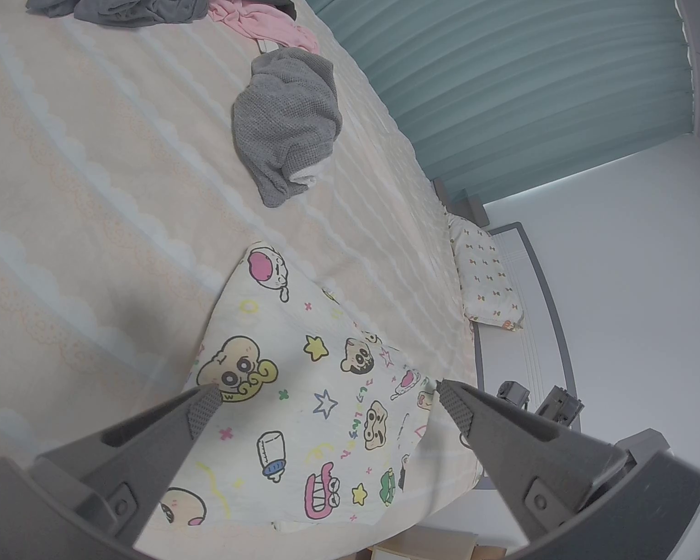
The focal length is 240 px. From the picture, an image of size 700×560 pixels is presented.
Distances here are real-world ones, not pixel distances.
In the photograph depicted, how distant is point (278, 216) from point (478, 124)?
160.1cm

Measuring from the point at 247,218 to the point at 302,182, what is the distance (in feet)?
0.28

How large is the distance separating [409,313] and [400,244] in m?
0.16

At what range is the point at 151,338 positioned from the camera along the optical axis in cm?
11.9

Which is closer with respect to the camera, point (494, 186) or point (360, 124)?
point (360, 124)

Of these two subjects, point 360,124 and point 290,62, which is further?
point 360,124

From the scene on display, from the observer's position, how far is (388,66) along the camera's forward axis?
1.02 meters

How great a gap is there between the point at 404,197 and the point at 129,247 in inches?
27.49

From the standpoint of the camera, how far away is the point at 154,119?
137mm

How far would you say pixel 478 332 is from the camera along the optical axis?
120.5cm

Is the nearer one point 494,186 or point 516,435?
point 516,435

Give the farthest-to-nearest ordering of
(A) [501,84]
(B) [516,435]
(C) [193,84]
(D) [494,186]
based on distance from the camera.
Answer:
(D) [494,186] → (A) [501,84] → (C) [193,84] → (B) [516,435]

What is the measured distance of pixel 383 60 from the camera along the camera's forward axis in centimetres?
99.3

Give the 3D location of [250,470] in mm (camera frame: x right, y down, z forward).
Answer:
(-56, 113, 109)

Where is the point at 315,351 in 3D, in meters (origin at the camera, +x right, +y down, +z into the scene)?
(-0.026, 0.055, 0.177)

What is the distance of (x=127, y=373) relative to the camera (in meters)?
0.10

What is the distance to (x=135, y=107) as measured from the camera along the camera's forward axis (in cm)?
12.1

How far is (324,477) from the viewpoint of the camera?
6.05 inches

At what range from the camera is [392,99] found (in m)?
1.18

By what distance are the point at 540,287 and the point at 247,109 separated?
4.919ft

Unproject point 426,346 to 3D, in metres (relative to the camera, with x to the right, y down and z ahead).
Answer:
(0.172, 0.148, 0.514)

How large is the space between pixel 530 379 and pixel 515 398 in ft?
3.06

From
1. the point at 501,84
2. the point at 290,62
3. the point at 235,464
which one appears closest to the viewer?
the point at 235,464
